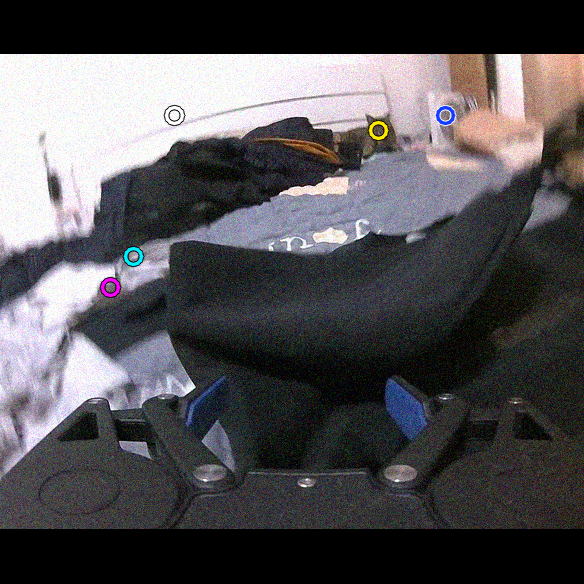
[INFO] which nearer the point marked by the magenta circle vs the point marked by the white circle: point marked by the magenta circle
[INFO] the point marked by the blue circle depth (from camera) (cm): 149.4
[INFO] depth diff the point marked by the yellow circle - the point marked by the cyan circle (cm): 77.9
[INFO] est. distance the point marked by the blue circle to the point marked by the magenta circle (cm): 184.1
